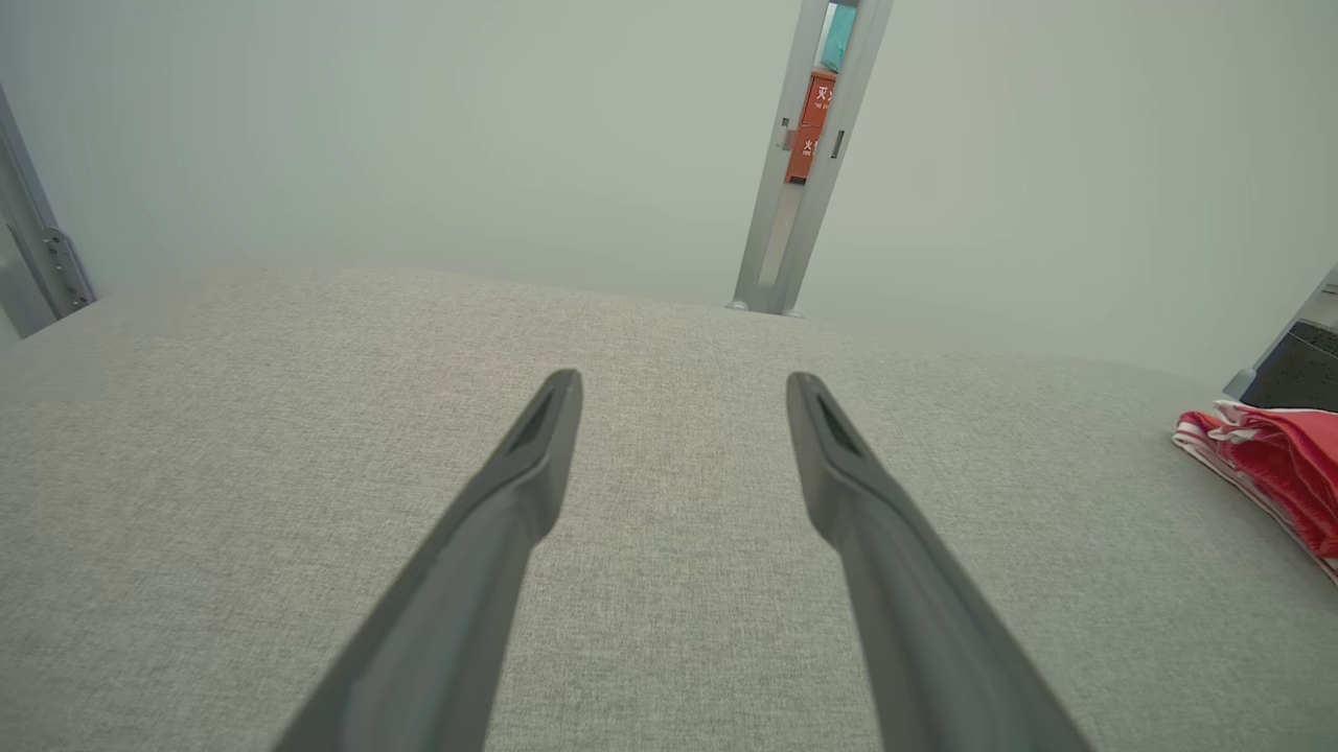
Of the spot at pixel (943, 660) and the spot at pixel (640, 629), the spot at pixel (640, 629) is lower.
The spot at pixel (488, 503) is 5.5 inches above the work surface.
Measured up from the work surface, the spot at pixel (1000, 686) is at 5.9 inches.
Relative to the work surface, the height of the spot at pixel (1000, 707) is 5.8 inches.
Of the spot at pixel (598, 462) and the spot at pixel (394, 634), the spot at pixel (394, 634) is higher.
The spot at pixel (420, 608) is 5.5 inches above the work surface.
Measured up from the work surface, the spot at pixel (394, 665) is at 5.5 inches.
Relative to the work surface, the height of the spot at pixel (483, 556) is 5.5 inches.
